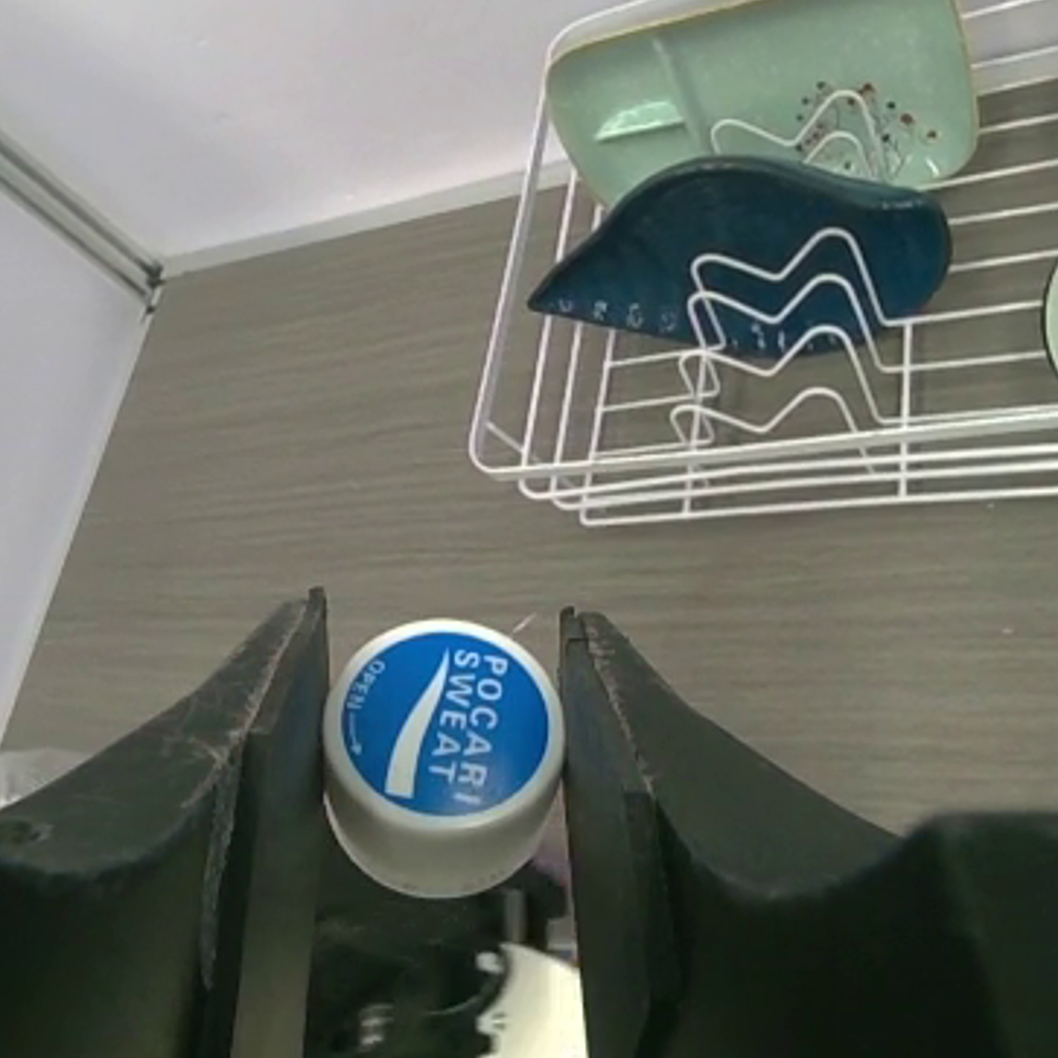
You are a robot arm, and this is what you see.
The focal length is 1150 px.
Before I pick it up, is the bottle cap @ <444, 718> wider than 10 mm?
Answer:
yes
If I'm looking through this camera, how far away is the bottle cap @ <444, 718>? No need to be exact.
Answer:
5 in
